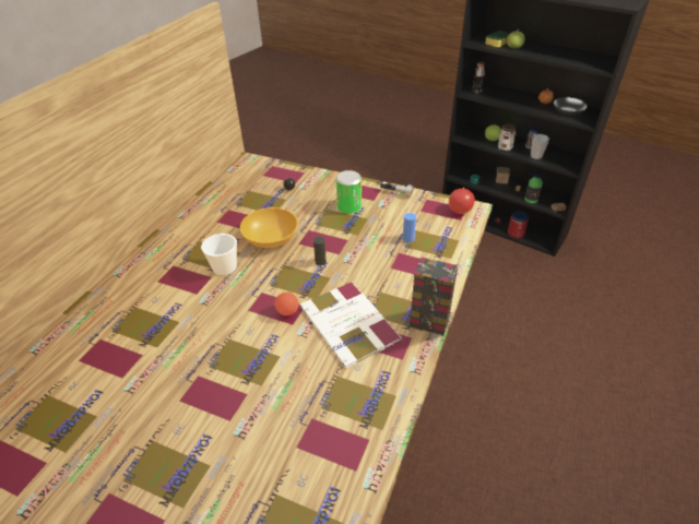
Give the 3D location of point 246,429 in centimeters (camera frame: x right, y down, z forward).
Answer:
(-20.4, 33.2, 100.6)

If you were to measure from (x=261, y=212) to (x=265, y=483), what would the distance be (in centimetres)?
78.4

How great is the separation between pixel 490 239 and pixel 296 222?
5.290 ft

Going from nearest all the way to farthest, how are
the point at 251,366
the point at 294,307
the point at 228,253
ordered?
the point at 251,366 → the point at 294,307 → the point at 228,253

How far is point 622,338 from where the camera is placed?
223.9cm

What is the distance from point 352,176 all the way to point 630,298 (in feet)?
5.513

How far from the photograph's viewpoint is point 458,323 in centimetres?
232.0

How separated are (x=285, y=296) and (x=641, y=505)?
1.445 m

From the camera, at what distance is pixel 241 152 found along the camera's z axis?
5.958ft

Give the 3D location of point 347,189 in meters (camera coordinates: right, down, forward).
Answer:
(-0.005, -0.210, 1.468)

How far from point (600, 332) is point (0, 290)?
87.45 inches

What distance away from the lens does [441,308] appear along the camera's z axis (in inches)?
44.07

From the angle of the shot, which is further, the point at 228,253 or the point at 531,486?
the point at 531,486

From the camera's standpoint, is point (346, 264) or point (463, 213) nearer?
point (346, 264)

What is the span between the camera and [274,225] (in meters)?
1.483

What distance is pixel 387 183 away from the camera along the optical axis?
5.250 feet

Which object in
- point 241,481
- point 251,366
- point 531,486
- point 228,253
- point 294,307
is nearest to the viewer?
point 241,481

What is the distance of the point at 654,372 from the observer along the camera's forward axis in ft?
6.902

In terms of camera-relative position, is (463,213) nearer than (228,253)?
No

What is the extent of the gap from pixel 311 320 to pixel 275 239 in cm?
32.6

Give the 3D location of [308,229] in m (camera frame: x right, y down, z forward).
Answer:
(-0.119, -0.094, 1.477)

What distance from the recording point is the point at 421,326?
1183mm

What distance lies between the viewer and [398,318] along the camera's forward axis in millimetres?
1217
